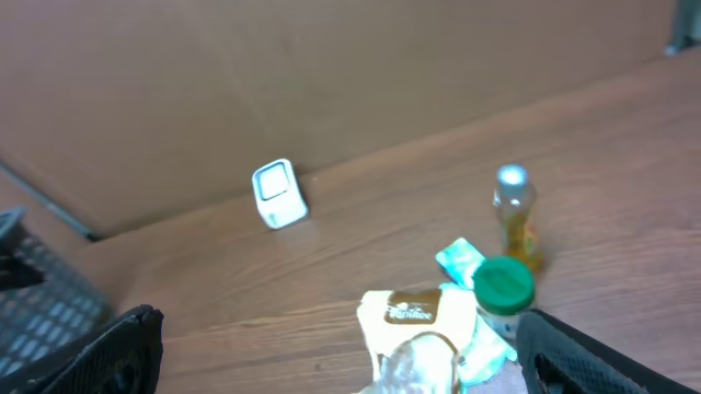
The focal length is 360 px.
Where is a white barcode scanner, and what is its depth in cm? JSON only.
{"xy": [280, 204], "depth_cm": 72.3}
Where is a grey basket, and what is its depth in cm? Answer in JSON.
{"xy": [55, 310], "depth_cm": 64.2}
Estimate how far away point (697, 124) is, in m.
0.536
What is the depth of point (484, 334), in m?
0.411
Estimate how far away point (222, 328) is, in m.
0.622
